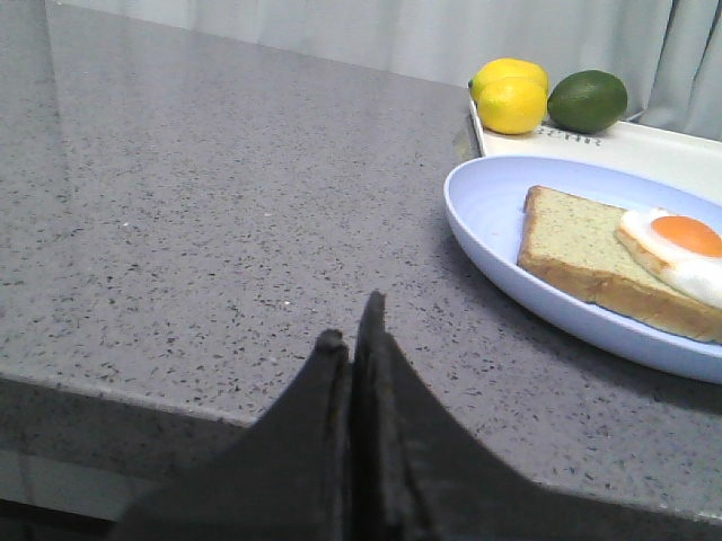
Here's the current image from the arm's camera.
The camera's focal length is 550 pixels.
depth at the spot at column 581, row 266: 27.5 centimeters
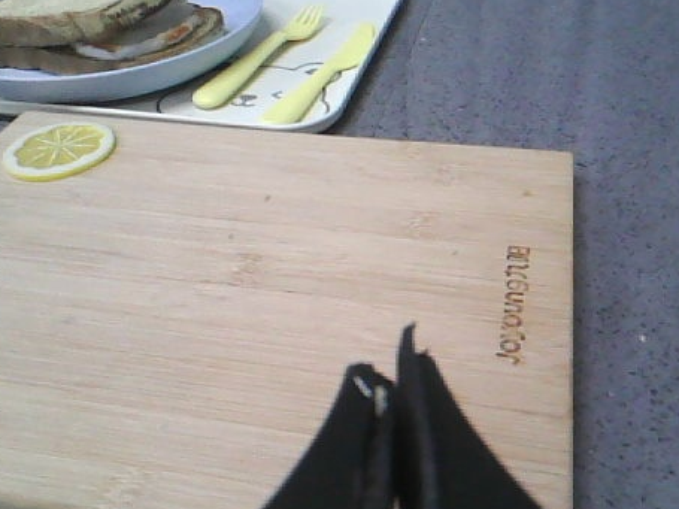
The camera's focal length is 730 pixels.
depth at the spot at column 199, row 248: 34.7 centimeters
